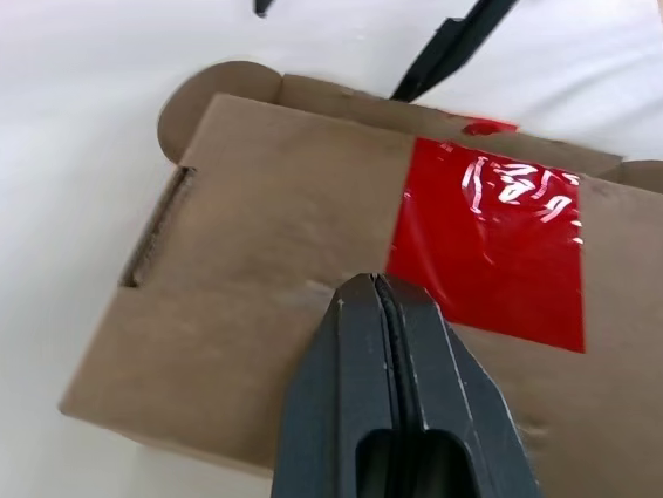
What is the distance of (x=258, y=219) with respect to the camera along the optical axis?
11.2cm

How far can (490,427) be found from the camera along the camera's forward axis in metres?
0.058

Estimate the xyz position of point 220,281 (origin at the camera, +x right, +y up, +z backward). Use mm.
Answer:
(-25, -7, -104)

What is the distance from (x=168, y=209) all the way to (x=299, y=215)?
0.105ft

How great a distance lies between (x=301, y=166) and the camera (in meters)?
0.120

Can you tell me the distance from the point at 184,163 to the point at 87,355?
0.053 meters

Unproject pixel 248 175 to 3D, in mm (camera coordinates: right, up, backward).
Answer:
(-21, 19, -118)

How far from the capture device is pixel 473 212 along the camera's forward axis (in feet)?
0.371

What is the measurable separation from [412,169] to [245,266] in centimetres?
4.9

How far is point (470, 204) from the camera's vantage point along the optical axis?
0.114 metres

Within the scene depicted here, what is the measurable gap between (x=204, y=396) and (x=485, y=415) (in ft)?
0.178

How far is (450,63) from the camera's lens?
0.148 metres

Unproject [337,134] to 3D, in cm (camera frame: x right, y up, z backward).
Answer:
(0.2, 3.1, -12.5)

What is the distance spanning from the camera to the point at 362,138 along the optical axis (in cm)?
12.4

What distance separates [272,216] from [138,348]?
0.138 feet

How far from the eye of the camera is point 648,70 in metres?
0.256

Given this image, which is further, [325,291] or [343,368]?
[325,291]

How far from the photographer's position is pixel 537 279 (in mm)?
104

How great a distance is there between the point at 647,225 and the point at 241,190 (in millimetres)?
101

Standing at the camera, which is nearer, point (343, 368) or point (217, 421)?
point (343, 368)
